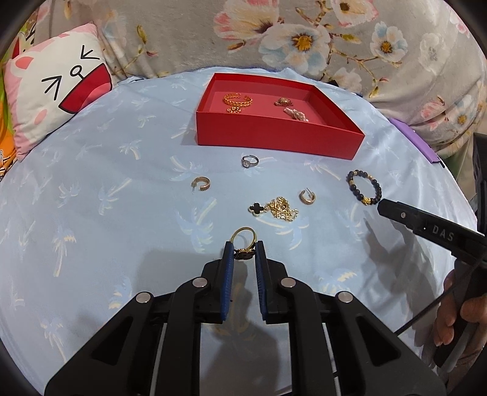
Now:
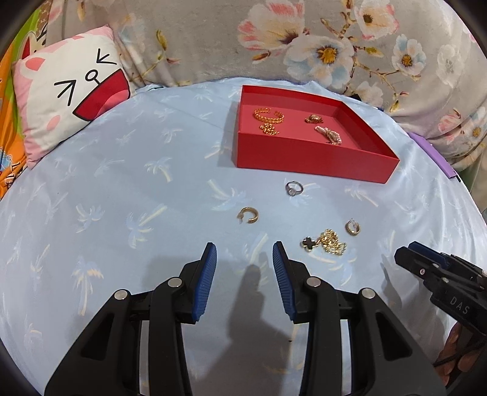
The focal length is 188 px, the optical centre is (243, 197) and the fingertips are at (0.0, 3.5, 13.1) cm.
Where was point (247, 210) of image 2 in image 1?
[200, 179]
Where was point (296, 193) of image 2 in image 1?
[250, 165]
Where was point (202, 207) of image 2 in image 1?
[161, 179]
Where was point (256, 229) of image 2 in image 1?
[206, 195]
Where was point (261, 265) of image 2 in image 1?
[208, 225]
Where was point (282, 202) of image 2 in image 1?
[236, 172]
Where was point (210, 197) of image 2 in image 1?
[169, 170]
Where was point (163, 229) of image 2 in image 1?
[127, 198]
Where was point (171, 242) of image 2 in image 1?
[132, 208]
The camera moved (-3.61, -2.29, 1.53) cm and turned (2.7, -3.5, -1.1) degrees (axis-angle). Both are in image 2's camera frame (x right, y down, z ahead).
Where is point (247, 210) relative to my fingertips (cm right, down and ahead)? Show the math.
In image 1: (200, 179)
Lens distortion: small
Without the rotation = (200, 179) rotated by (-2.7, 3.5, 1.1) degrees = (212, 187)
Parallax in x = 212 - 247 = -35 px
Pixels from centre = 212 - 243 = -31 px
Depth = (focal length * move right - pixels from centre * move ahead) / parallax = (188 * (-3.61) - (-31) * 1.53) / (-35) = (-678.68 - (-47.43)) / (-35) = -631.25 / (-35) = 18.0 cm
Right of the camera = (x - centre x) * depth / focal length = (247 - 243) * 18.0 / 188 = 0.4 cm
Down from the camera = (y - centre y) * depth / focal length = (210 - 197) * 18.0 / 188 = 1.2 cm
Offset = (right, down, depth) - fingertips = (0.4, 1.2, 18.0) - (0.0, 3.5, 13.1) = (0.4, -2.3, 4.9) cm
Between the fingers? no
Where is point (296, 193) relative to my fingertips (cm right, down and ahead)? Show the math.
In image 1: (250, 165)
Lens distortion: small
Without the rotation = (250, 165) rotated by (-2.7, 3.5, 1.1) degrees = (262, 174)
Parallax in x = 262 - 296 = -34 px
Pixels from centre = 262 - 243 = 19 px
Depth = (focal length * move right - pixels from centre * move ahead) / parallax = (188 * (-3.61) - 19 * 1.53) / (-34) = (-678.68 - 29.07) / (-34) = -707.75 / (-34) = 20.8 cm
Right of the camera ≈ 6.0 cm
Down from the camera ≈ -0.6 cm
Offset = (right, down, depth) - fingertips = (6.0, -0.6, 20.8) - (0.0, 3.5, 13.1) = (6.0, -4.1, 7.7) cm
Between the fingers? no
